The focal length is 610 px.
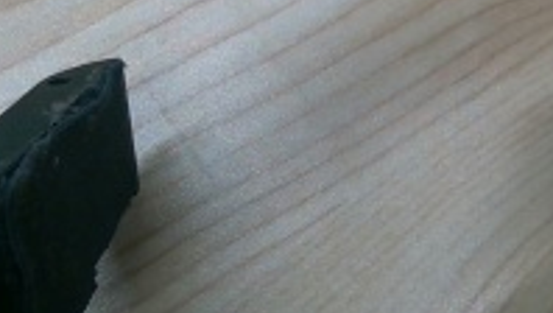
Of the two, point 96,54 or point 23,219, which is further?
point 96,54

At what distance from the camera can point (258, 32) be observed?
0.112 m

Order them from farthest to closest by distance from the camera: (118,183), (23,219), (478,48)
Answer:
(478,48)
(118,183)
(23,219)

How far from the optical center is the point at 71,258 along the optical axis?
7.4 centimetres

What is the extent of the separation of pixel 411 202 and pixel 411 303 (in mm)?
16

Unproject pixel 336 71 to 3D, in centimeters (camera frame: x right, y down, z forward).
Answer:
(1.1, -1.5, 10.8)

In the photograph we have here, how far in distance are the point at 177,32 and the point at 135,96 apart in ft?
0.048

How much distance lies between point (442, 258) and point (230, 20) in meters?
0.057

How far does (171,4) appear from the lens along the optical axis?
0.115m

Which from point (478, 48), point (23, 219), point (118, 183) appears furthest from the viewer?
point (478, 48)

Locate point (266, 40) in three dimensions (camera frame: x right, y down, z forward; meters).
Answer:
(-0.002, -0.021, 0.111)

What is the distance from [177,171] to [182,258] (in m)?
0.014

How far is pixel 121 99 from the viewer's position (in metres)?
0.087

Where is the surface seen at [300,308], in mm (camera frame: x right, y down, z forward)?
(4, 23, 94)

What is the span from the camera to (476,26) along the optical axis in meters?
0.109

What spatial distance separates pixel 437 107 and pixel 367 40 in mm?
18

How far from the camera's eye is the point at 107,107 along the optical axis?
8.2cm

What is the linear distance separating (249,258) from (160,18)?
0.048 m

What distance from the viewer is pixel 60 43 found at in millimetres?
113

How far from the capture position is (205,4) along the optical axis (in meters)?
0.114

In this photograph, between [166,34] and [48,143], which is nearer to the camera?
[48,143]

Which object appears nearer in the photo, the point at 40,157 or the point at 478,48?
the point at 40,157

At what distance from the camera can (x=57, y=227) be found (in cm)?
7.1
